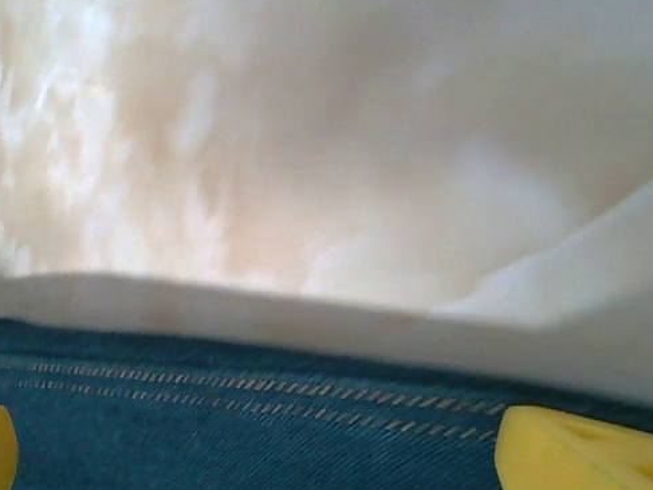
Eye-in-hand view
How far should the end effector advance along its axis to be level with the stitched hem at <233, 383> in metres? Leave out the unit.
0.039
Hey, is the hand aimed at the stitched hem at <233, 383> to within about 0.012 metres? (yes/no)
no
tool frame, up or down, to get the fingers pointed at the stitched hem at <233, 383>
down
